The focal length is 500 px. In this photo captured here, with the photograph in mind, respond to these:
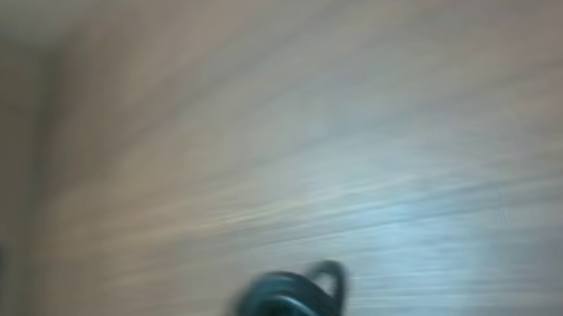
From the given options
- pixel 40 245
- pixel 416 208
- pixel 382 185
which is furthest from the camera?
pixel 40 245

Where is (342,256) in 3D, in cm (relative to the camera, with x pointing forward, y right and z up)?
(33.0, 4.1, -6.6)

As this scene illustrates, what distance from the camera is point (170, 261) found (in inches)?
19.08

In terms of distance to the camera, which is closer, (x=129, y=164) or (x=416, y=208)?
(x=416, y=208)

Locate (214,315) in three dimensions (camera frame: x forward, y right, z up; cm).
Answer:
(41.7, -5.7, -13.3)

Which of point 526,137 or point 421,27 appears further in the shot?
point 421,27

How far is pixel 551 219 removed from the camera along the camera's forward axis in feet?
0.788

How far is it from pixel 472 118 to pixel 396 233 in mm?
80

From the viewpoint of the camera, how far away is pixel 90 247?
62.8 centimetres

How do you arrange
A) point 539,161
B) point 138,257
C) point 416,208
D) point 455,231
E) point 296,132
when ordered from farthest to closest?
point 138,257 > point 296,132 > point 416,208 > point 455,231 > point 539,161

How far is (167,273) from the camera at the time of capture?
19.00 inches

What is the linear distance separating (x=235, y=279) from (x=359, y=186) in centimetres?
14.0

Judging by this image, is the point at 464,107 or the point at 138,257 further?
the point at 138,257

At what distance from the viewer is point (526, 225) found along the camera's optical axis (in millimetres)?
248

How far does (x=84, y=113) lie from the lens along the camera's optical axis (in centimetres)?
72.4

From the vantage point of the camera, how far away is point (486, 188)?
0.268m

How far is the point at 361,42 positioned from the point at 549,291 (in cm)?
20.6

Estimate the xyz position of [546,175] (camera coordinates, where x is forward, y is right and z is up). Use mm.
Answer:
(247, 133, -9)

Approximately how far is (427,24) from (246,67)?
181 mm

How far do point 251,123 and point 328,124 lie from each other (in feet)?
0.297

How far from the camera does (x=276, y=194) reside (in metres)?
0.392

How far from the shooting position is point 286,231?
0.374m

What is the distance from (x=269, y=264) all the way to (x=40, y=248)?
0.523 meters
